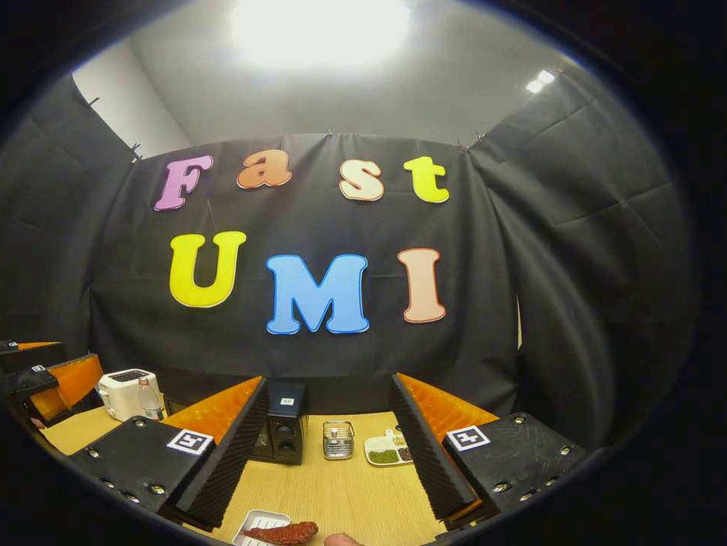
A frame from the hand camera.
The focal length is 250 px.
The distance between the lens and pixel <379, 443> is 49 cm.
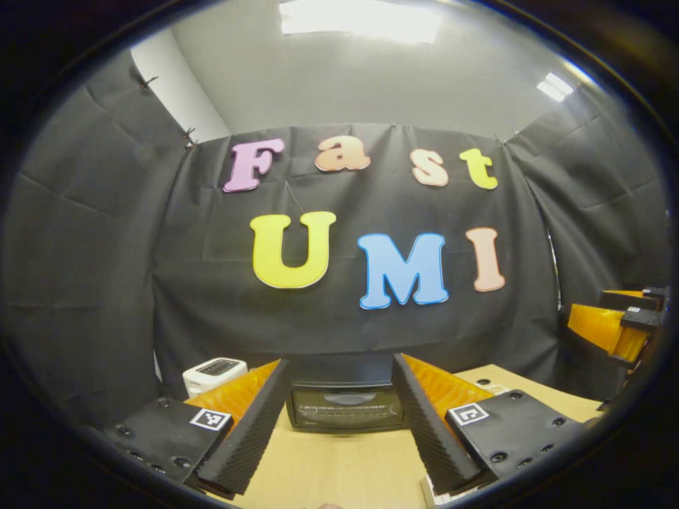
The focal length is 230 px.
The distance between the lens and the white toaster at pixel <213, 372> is 50 cm.
